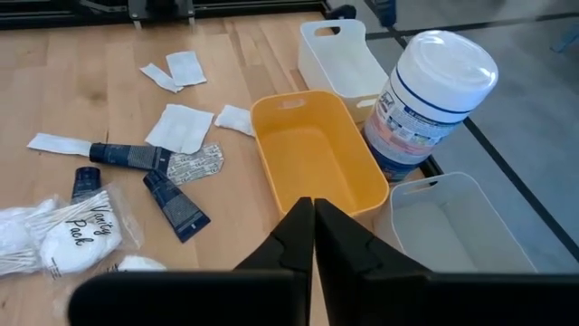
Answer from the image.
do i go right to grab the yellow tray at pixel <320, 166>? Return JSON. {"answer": true}
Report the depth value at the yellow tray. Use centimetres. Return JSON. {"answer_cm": 47.3}
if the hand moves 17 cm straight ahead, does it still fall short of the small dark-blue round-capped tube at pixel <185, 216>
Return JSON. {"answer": true}
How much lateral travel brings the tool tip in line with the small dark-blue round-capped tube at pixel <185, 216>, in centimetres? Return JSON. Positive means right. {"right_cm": -14.7}
